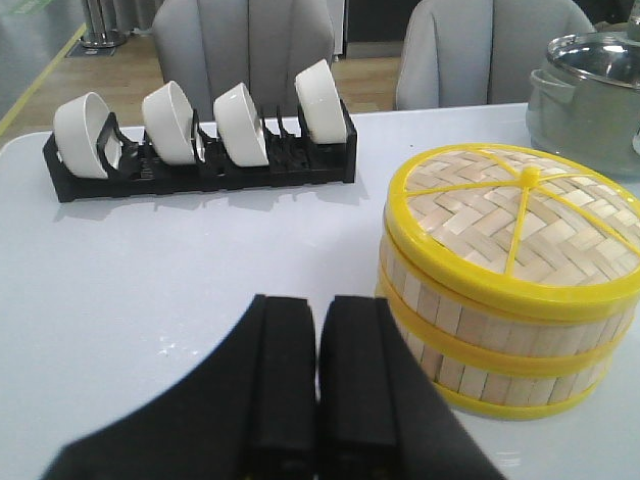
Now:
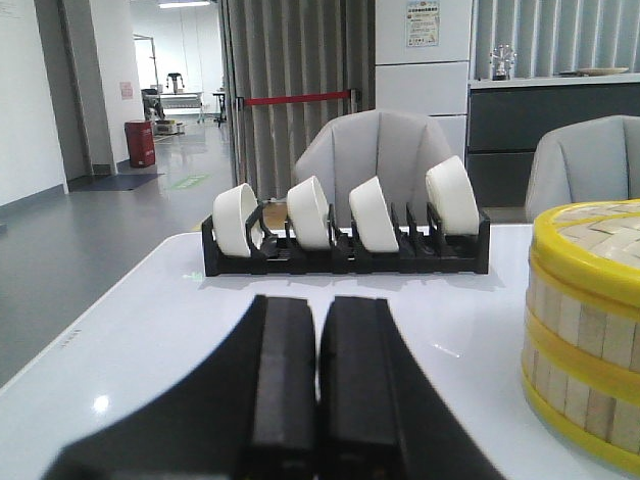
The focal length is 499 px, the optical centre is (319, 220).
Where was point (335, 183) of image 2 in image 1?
[202, 38]
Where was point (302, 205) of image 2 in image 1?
[160, 120]
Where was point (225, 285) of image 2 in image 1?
[84, 214]
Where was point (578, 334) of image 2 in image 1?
[417, 304]
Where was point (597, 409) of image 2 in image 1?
[429, 359]
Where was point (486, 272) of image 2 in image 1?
[353, 180]
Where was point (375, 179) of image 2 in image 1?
[240, 88]
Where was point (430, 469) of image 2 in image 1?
on the gripper
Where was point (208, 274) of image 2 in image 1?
[62, 200]
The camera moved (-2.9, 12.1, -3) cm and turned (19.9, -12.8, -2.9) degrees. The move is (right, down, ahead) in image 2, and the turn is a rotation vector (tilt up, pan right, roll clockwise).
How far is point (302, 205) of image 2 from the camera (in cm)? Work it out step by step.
Match in image 1: (160, 120)
Lens distortion: small
Corrected for the turn = (160, 120) rotated by (-19.9, 12.8, 2.9) degrees = (279, 292)
Shift in y = 292 − 205 = 87 px
Pixels from centre = 292 − 220 = 72 px
Depth = (focal length × move down − pixels from centre × move ahead) ÷ shift = (499 × 12.1 − 72 × (-3)) ÷ 87 = (6037.9 − (-216)) ÷ 87 = 6253.9 ÷ 87 = 71.9 cm
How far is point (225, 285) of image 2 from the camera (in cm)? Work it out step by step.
Match in image 1: (84, 214)
Lens distortion: small
Corrected for the turn = (84, 214) rotated by (-19.9, 12.8, 2.9) degrees = (198, 379)
Shift in y = 379 − 285 = 94 px
Pixels from centre = 379 − 220 = 159 px
Depth = (focal length × move down − pixels from centre × move ahead) ÷ shift = (499 × 12.1 − 159 × (-3)) ÷ 94 = (6037.9 − (-477)) ÷ 94 = 6514.9 ÷ 94 = 69.3 cm
